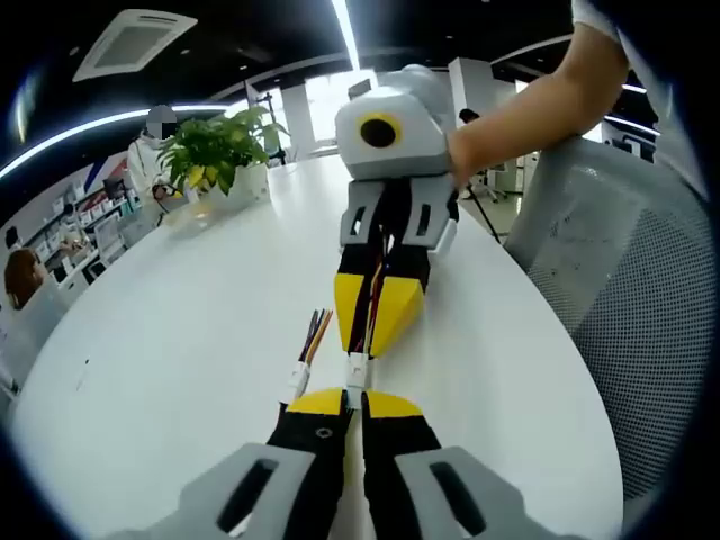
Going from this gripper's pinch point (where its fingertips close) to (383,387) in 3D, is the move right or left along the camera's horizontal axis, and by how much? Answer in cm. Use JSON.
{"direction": "right", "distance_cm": 1.9}

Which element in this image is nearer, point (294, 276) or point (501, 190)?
point (294, 276)

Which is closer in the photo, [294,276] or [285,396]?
[285,396]

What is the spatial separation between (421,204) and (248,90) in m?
2.143

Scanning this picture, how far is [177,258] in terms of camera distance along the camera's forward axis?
40.4cm

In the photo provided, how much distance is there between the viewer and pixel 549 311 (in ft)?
0.536

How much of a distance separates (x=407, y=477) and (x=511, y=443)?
99 mm

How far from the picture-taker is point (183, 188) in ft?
1.792

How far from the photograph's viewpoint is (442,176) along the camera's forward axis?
15.2 cm

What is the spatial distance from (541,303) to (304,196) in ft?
1.856

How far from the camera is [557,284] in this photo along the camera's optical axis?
0.185m

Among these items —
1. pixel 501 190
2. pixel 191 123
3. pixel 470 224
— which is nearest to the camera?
pixel 470 224

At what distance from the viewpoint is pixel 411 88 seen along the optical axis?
120 mm

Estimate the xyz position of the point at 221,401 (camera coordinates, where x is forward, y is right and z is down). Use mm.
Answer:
(140, -102, 90)

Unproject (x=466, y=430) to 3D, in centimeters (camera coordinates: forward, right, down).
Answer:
(10.6, 6.3, 8.6)

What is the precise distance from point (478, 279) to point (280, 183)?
848 millimetres

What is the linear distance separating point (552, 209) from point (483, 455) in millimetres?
254

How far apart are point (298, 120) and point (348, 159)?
5.613 m

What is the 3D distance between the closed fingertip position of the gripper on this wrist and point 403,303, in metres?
0.047

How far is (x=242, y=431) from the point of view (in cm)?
12.0

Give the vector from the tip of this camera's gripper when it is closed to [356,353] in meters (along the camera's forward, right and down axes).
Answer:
(0.011, 0.002, -0.007)

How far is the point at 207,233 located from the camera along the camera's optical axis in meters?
0.493

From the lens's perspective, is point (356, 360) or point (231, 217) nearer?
point (356, 360)

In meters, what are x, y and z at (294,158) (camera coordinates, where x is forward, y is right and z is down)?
(4.790, -1.444, -2.787)

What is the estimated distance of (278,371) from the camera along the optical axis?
6.34 inches

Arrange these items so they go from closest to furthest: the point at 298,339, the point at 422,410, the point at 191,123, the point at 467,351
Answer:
the point at 422,410 → the point at 467,351 → the point at 298,339 → the point at 191,123

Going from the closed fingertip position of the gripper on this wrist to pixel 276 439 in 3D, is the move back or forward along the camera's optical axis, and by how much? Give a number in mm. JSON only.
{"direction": "back", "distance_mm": 65}
